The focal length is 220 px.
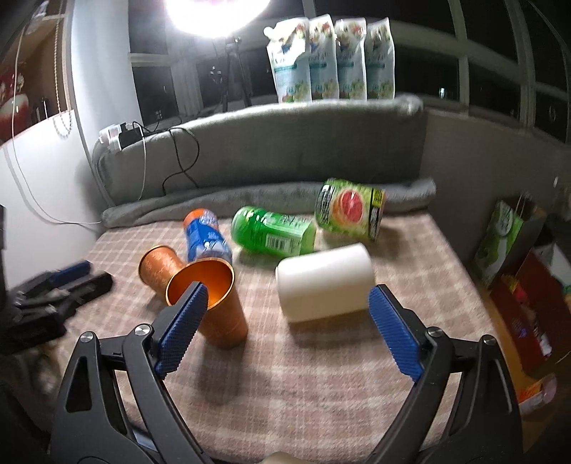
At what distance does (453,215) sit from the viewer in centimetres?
43.2

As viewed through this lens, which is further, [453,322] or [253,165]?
[253,165]

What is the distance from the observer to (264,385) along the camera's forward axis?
0.560 feet

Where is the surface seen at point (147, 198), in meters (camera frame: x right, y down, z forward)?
(-0.364, -0.069, 0.491)

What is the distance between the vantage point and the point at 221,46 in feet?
1.215

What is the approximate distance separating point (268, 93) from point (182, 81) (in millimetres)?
486

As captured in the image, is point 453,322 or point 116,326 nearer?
point 453,322

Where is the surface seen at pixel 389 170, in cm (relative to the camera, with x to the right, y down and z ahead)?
(20.5, -11.0, 39.5)

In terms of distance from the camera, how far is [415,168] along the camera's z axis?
38.4 cm

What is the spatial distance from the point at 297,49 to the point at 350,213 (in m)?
0.381

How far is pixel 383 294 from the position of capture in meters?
0.096

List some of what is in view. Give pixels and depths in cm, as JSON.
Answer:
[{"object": "grey padded backrest", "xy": [286, 142], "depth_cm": 38.9}]

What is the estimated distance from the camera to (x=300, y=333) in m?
0.217

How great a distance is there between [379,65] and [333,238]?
1.348 feet

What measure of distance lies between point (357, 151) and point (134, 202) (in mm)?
576

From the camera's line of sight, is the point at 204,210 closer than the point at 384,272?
No

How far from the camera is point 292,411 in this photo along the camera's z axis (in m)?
0.146

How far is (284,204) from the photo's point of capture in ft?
1.328
